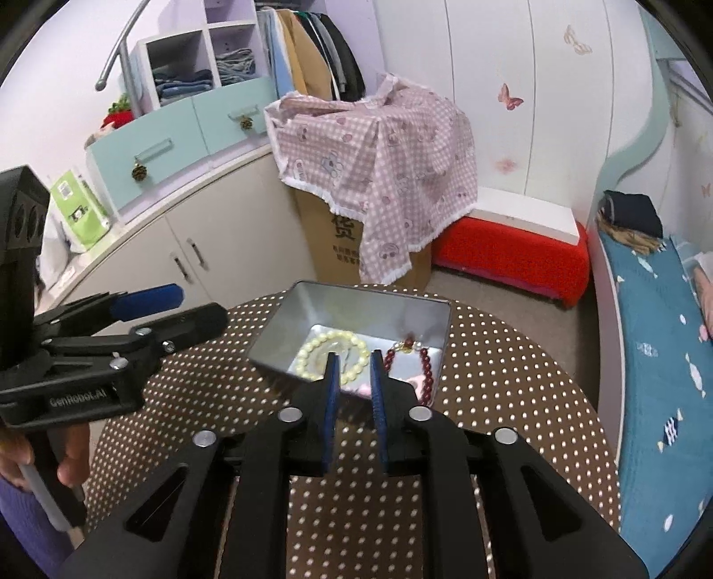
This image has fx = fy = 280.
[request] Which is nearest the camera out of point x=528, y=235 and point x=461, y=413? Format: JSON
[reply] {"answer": "point x=461, y=413"}
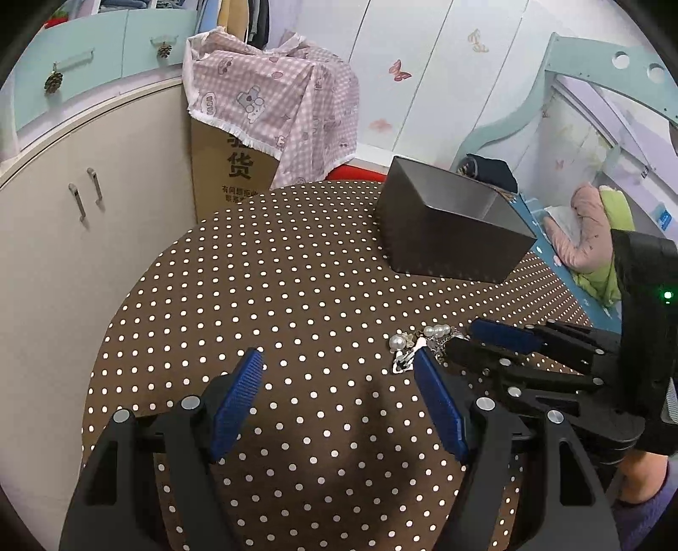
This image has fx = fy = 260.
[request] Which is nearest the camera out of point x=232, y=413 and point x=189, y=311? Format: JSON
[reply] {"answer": "point x=232, y=413"}
